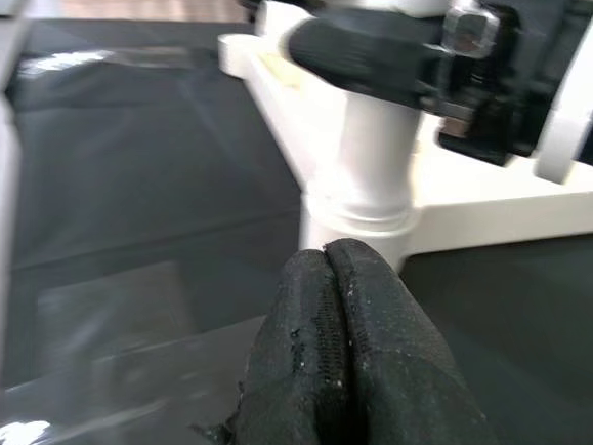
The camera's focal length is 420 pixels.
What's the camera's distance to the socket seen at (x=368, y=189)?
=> Around 172 mm
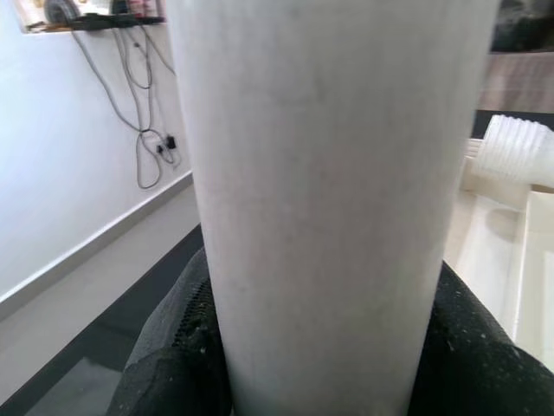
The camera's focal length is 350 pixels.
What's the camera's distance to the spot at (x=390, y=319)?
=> Around 53 mm
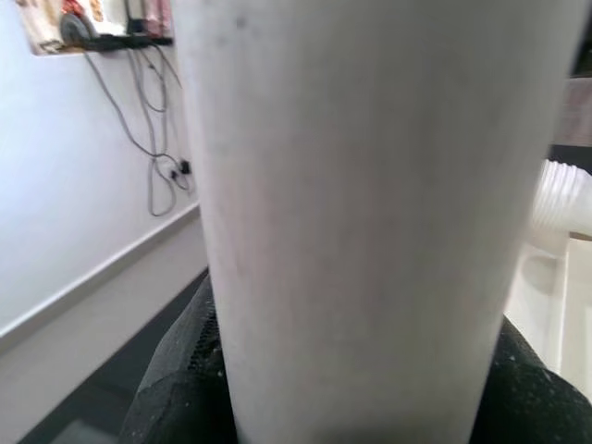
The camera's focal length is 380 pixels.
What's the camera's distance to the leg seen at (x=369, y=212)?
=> Around 47 mm
